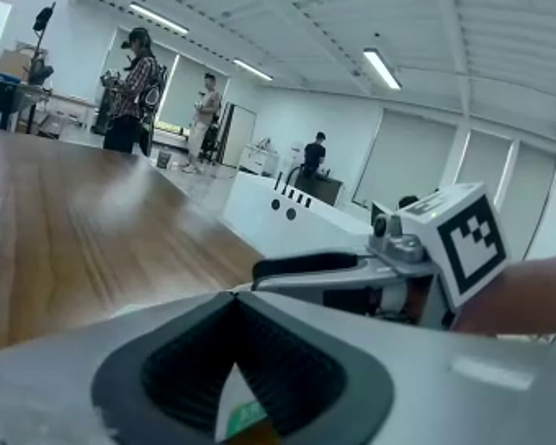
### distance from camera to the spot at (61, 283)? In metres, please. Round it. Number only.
0.2

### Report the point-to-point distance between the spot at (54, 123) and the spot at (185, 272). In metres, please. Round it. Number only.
4.8

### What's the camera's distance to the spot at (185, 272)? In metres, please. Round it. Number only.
0.3

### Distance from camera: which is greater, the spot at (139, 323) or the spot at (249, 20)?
spot at (249, 20)

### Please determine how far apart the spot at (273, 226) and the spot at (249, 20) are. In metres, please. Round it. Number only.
3.3

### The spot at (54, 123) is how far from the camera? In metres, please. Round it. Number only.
2.9

